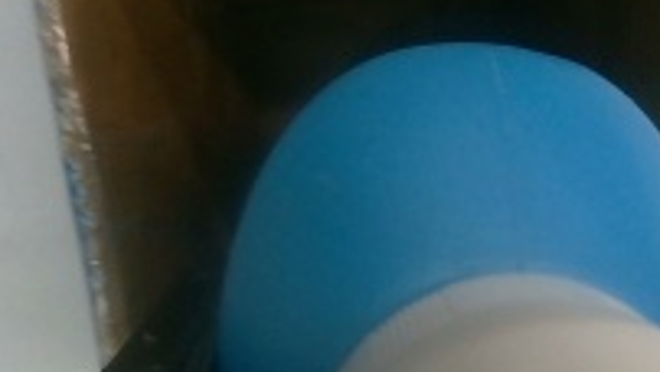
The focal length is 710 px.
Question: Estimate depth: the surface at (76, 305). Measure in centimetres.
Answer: Around 29.3 cm.

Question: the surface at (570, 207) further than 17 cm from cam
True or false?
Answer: false

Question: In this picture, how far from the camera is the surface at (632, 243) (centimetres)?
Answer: The depth is 7.7 cm.

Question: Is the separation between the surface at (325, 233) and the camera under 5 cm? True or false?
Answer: false

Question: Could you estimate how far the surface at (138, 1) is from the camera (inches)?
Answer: About 5.6 in from the camera.

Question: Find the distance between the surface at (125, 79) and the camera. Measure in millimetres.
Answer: It's 131 mm away.

